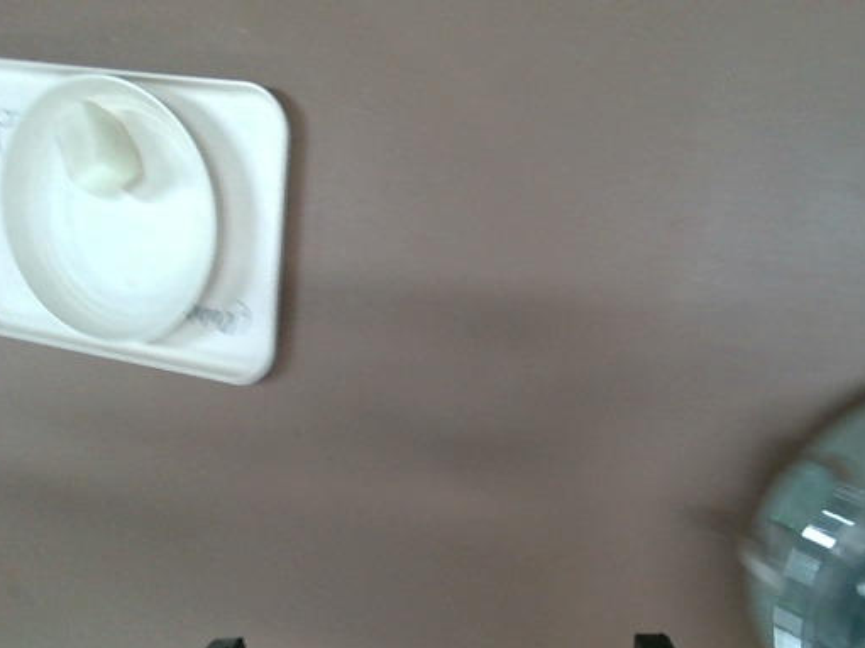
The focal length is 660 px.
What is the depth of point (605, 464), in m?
0.46
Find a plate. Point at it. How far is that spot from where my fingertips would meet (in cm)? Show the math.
Where the fingertips would meet: pixel (441, 647), depth ≈ 16.4 cm
Plate: pixel (117, 263), depth ≈ 52.7 cm
Forward = object depth − fingertip depth = 52.7 − 16.4 = 36.3 cm
Right of the fingertips ≈ -28.7 cm
Down from the fingertips ≈ -17.8 cm
Straight-line distance = √(forward² + right² + down²) = √(36.3² + (-28.7)² + (-17.8)²) = 49.6 cm
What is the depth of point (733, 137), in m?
0.40
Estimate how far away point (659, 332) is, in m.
0.43
